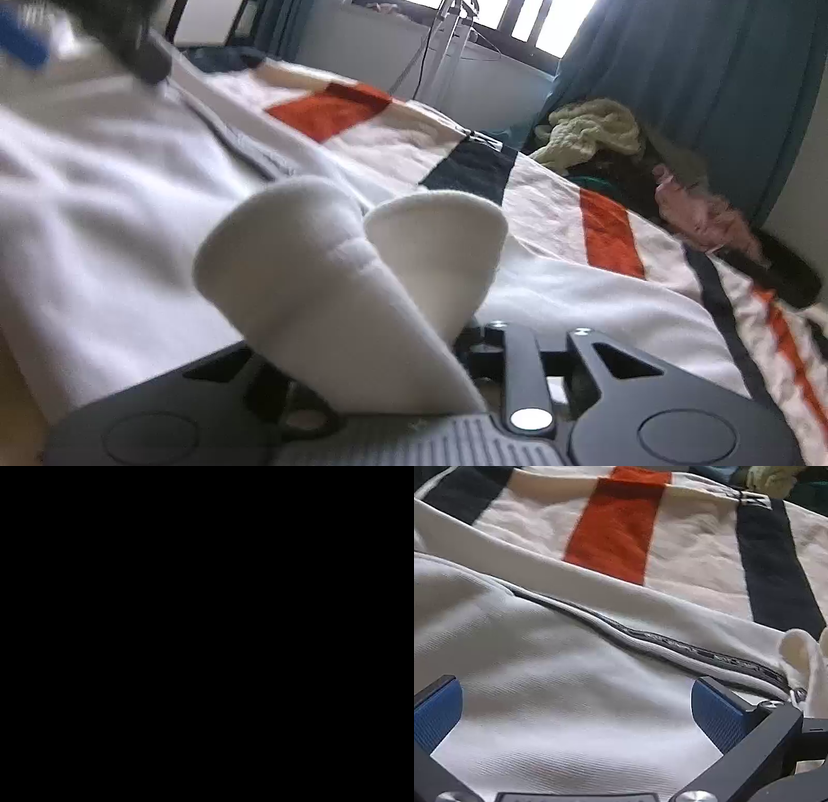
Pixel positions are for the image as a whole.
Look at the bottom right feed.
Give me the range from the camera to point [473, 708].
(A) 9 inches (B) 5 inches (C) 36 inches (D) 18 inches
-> A
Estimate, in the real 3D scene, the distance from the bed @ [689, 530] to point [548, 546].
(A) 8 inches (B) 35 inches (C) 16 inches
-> A
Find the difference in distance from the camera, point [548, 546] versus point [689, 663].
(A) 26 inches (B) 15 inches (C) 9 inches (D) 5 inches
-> D
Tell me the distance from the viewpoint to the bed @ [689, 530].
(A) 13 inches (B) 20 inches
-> B
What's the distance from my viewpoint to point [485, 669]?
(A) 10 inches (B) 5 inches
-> A
